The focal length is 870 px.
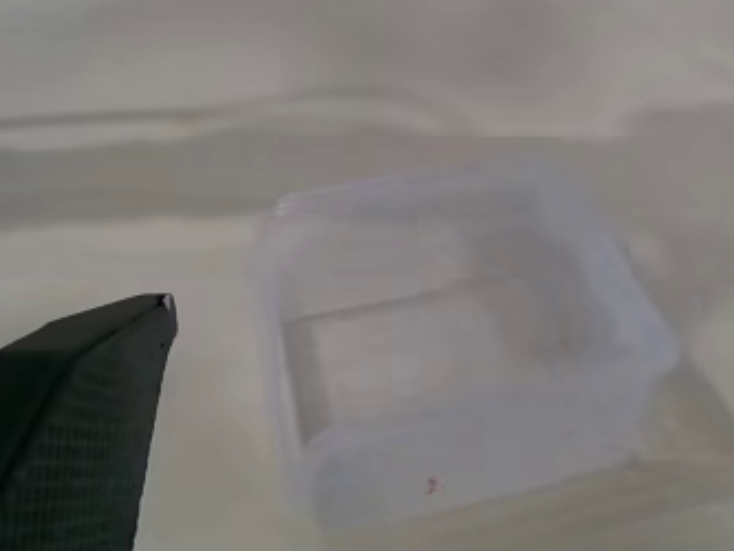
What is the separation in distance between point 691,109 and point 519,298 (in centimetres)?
15.6

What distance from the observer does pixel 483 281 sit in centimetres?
30.1

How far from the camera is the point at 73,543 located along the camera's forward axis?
73mm

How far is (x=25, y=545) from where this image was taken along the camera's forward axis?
0.065 metres

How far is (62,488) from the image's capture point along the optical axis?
0.071m

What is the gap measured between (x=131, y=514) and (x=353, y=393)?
18.1 centimetres

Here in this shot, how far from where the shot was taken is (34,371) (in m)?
0.074

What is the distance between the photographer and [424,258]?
1.022 feet

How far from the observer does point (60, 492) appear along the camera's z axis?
0.071m

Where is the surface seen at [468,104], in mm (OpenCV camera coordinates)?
(46, -80, 396)

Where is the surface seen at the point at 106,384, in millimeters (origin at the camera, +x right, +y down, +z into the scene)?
(-24, 10, 81)

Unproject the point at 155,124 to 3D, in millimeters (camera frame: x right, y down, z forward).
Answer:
(-97, -71, 401)

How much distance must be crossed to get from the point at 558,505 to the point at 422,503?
1.45 inches

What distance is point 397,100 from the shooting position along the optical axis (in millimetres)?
403

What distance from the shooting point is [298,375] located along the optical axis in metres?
0.276
